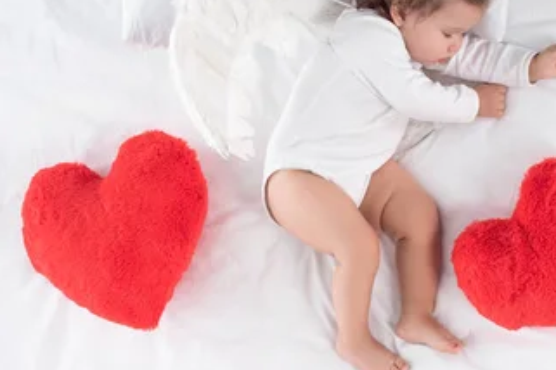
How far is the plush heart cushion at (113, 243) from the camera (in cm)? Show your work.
Opposite edges: (144, 131), (143, 330)
Physical size: about 25.9 cm
Size in the image = sqrt((144 - 143)^2 + (330 - 131)^2) = 199 px
Focal length: about 1030 px
Distance from the camera = focal length * physical size / size in the image = 1030 * 25.9 / 199 = 134.1 cm
